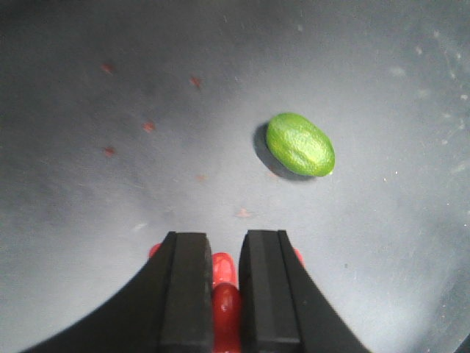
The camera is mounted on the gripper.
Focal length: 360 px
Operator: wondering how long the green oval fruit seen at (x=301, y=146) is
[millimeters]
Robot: 82 millimeters
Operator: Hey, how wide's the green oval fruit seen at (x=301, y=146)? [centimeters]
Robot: 5.2 centimeters
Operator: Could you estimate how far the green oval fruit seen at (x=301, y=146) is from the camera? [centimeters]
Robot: 36.5 centimeters
